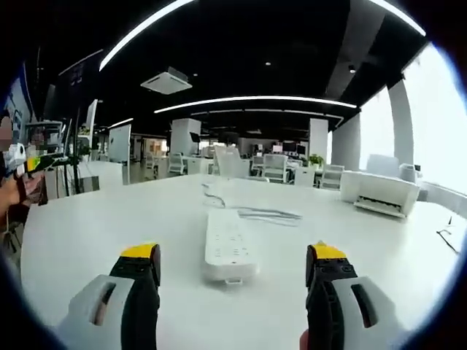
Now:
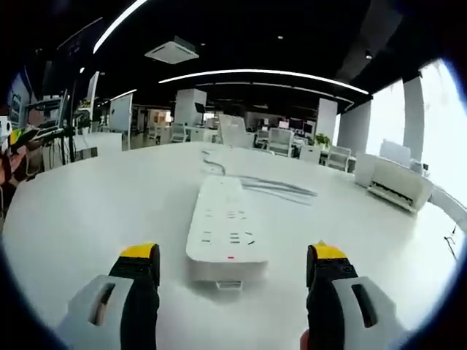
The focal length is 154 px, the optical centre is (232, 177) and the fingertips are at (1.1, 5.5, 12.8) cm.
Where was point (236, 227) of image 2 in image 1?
[237, 245]
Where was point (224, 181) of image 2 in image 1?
[224, 213]
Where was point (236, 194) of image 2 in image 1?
[234, 223]
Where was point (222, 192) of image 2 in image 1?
[223, 222]
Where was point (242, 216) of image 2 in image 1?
[241, 238]
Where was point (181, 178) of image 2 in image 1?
[184, 210]
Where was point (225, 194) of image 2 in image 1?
[227, 223]
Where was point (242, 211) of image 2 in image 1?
[240, 235]
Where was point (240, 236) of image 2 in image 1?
[240, 250]
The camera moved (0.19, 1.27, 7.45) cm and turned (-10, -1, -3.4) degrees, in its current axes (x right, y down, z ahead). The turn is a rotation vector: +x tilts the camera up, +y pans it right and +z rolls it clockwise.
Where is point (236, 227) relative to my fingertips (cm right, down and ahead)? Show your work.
Match in image 1: (237, 245)
Lens distortion: too large to triangulate
Depth by eye ≈ 14.1 cm
Right of the camera ≈ 0.4 cm
Down from the camera ≈ 4.8 cm
Offset = (right, down, depth) − fingertips = (0.4, 4.8, 14.1) − (1.1, 5.5, 12.8) = (-0.7, -0.7, 1.3) cm
Is that point where the fingertips would close? maybe
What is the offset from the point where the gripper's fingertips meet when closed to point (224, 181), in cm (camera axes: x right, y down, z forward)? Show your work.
Match in image 1: (224, 213)
Lens distortion: small
With the camera's turn undone = (224, 213) rotated by (10, 1, 3.4) degrees = (226, 185)
Parallax in y = 185 − 181 = 4 px, too small to triangulate
Depth by eye ≈ 26.6 cm
Right of the camera ≈ -1.5 cm
Down from the camera ≈ 0.8 cm
Offset = (right, down, depth) − fingertips = (-1.5, 0.8, 26.6) − (1.1, 5.5, 12.8) = (-2.6, -4.7, 13.8) cm
Is that point where the fingertips would close? no
